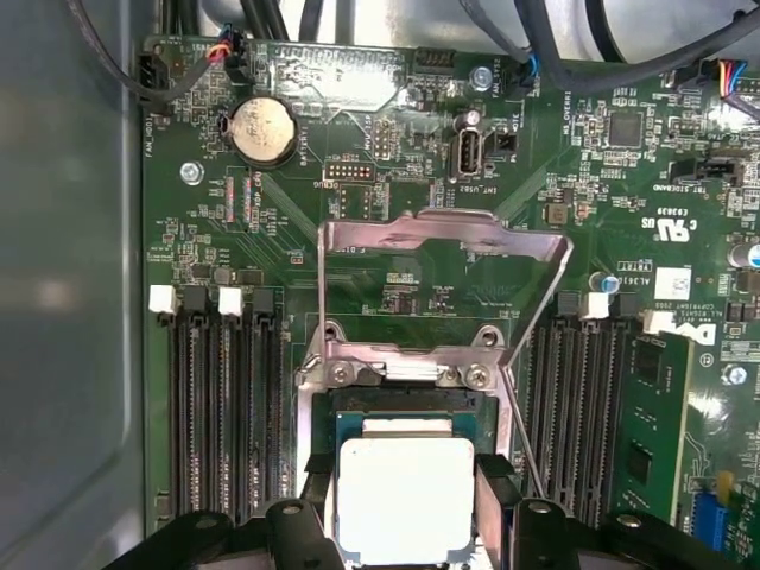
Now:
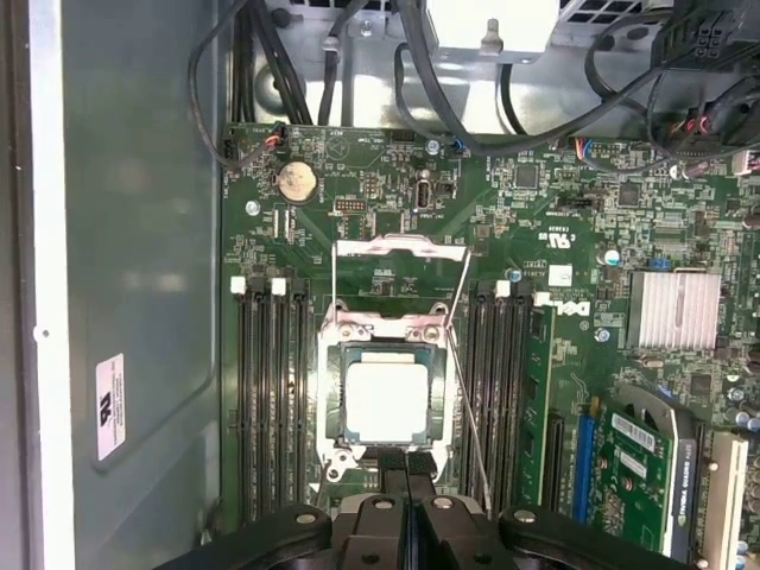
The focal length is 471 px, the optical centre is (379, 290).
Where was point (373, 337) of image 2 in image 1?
[385, 381]
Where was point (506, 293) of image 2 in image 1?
[602, 314]
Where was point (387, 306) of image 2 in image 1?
[407, 332]
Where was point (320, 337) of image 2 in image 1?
[300, 381]
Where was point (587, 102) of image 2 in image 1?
[708, 19]
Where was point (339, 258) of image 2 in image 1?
[330, 254]
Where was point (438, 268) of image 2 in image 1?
[487, 272]
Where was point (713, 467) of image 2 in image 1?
out of view
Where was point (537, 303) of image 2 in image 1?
[650, 329]
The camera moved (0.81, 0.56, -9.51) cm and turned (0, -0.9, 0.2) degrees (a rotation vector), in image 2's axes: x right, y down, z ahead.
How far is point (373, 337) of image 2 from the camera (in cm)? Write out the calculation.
Match in image 1: (385, 381)
Lens distortion: small
Corrected for the turn = (385, 381) rotated by (0, 0.9, -0.2) degrees = (393, 381)
Shift in y = 381 − 337 = 44 px
Pixels from centre = 381 − 290 = 91 px
Depth = (focal length × move down − pixels from centre × move ahead) / shift = (471 × 0.56 − 91 × (-9.51)) / 44 = (263.76 − (-865.41)) / 44 = 1129.17 / 44 = 25.7 cm
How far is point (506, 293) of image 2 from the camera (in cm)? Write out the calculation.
Match in image 1: (602, 314)
Lens distortion: small
Corrected for the turn = (602, 314) rotated by (0, 0.9, -0.2) degrees = (611, 313)
Shift in x = 611 − 506 = 105 px
Pixels from centre = 611 − 379 = 232 px
Depth = (focal length × move right − pixels from centre × move ahead) / shift = (471 × 0.81 − 232 × (-9.51)) / 105 = (381.51 − (-2206.32)) / 105 = 2587.83 / 105 = 24.6 cm
